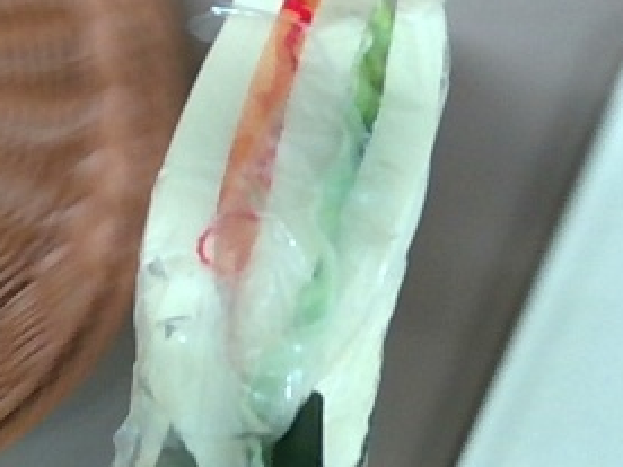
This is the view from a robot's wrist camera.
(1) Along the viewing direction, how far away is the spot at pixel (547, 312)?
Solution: 32.9cm
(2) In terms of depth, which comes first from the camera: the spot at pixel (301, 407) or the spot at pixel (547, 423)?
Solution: the spot at pixel (301, 407)
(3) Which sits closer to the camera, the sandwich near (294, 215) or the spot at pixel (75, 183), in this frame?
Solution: the sandwich near (294, 215)
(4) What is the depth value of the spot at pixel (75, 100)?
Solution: 30.4cm
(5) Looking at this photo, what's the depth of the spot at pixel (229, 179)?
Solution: 14.5cm
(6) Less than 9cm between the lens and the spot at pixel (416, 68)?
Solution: no
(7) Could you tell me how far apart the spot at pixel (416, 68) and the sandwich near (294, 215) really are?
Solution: 3.6cm
